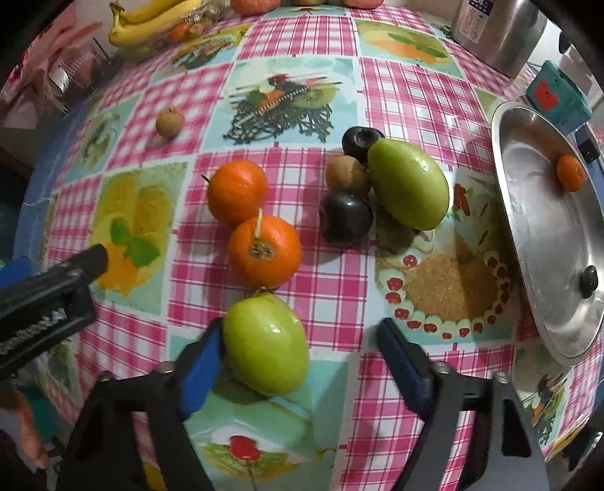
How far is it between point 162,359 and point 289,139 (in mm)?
173

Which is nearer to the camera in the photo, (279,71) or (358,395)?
(358,395)

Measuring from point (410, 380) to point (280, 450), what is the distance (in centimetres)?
9.6

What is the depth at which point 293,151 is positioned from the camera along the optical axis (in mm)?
141

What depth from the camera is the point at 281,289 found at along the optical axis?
0.420 ft

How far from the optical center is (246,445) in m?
0.108

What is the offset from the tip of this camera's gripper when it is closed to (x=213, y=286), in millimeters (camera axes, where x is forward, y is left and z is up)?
(3, 54, 20)

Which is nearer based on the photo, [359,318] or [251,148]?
[359,318]

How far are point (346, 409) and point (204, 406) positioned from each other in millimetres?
88

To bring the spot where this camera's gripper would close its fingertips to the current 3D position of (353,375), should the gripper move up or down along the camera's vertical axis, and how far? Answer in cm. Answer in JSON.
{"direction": "down", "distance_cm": 2.8}

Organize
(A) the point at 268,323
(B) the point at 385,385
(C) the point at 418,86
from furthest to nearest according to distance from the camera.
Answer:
(C) the point at 418,86, (B) the point at 385,385, (A) the point at 268,323

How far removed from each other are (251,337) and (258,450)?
89mm

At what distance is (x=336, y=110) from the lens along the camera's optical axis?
0.144 metres

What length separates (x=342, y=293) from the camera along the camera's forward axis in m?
0.125

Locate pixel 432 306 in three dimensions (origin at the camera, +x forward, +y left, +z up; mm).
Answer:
(118, -77, -27)

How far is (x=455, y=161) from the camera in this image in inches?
5.11

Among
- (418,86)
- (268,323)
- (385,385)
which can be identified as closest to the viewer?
(268,323)

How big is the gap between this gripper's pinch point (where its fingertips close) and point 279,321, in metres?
0.038

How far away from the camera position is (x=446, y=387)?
0.058 m

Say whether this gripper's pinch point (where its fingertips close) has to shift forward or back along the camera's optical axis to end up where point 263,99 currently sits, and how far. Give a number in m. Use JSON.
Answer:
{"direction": "forward", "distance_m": 0.023}

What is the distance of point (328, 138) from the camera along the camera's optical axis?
14.0 centimetres

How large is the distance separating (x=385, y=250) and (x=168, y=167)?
0.554 ft

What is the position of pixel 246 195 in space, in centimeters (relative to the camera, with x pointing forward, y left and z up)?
(10.7, 2.6, 3.1)

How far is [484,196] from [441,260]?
66 millimetres

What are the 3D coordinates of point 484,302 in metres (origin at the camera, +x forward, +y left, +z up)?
(0.114, -0.119, -0.028)

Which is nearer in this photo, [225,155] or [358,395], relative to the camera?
[358,395]

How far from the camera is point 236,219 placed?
113mm
